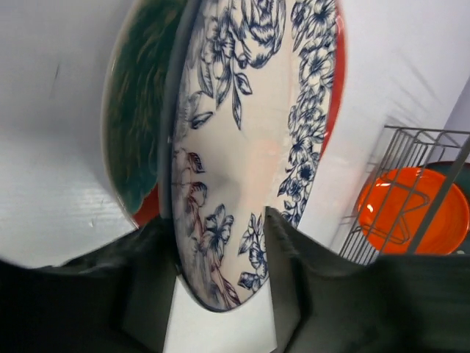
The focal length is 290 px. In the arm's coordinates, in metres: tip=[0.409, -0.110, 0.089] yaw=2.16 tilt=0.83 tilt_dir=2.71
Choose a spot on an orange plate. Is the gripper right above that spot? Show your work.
Orange plate: at (448, 229)
Going straight down, the gripper lands at: (155, 167)
Error right in the image: about 0.386 m
Error up in the image: about -0.181 m
Image right, in the arm's axes = (cos(yaw), sin(yaw)) = (cos(2.16), sin(2.16)) = (-0.556, 0.831)
Image up, in the arm's axes = (-sin(yaw), cos(yaw)) = (-0.831, -0.556)
Move = error right * image right + error up * image up = 0.386 * (-0.556, 0.831) + (-0.181) * (-0.831, -0.556) = (-0.064, 0.421) m
Target = tip + move = (0.409, -0.110) + (-0.064, 0.421) = (0.345, 0.311) m
Length of the move = sqrt((-0.064)^2 + 0.421^2) = 0.426 m
Lined up (within 0.02 m)? 0.426 >= 0.02, so no
